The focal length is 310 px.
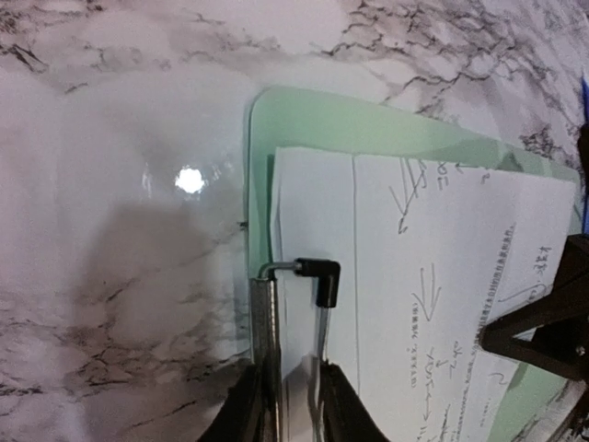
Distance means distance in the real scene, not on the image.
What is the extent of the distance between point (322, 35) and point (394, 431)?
178mm

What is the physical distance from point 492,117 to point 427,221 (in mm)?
94

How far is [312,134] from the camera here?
0.109 m

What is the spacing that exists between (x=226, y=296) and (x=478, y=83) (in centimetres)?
17.6

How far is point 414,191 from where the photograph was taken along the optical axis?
0.395ft

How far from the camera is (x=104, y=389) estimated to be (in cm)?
7.9

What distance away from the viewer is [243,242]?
9.9 centimetres

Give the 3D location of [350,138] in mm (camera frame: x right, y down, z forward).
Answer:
(22, -30, 115)

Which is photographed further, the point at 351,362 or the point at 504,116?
the point at 504,116

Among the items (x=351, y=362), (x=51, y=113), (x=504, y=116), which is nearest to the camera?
(x=51, y=113)

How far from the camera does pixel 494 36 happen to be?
168mm

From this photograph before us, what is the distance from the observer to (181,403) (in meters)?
0.089

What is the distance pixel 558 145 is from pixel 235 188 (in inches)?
10.69

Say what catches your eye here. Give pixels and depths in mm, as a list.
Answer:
- metal clip (293, 269): 100 mm

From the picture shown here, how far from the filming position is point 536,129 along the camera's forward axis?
180 mm

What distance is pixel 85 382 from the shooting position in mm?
77

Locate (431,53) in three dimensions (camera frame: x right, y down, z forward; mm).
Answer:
(72, -84, 137)
